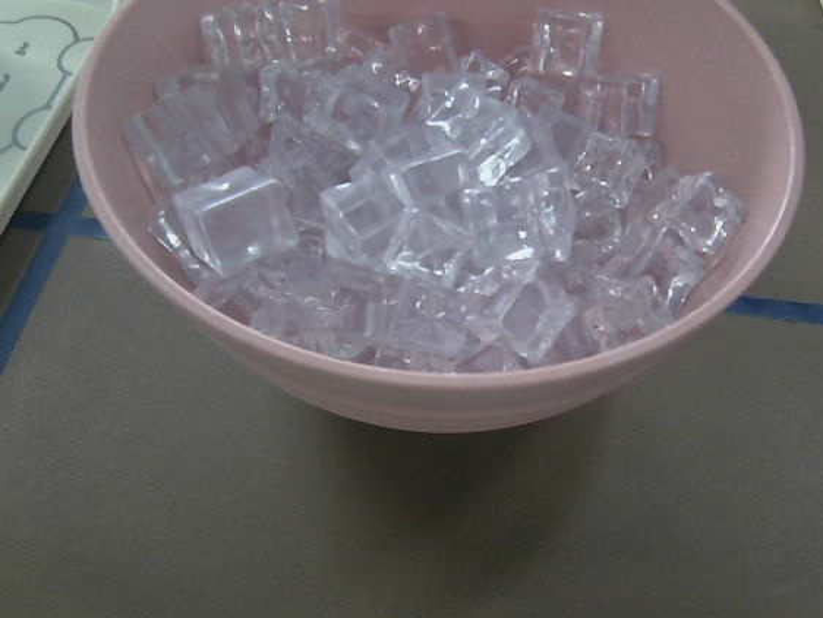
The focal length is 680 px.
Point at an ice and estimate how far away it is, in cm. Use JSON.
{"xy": [567, 35], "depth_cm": 25.7}
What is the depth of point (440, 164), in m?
0.21
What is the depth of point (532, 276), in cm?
19.3
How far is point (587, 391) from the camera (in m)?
0.16
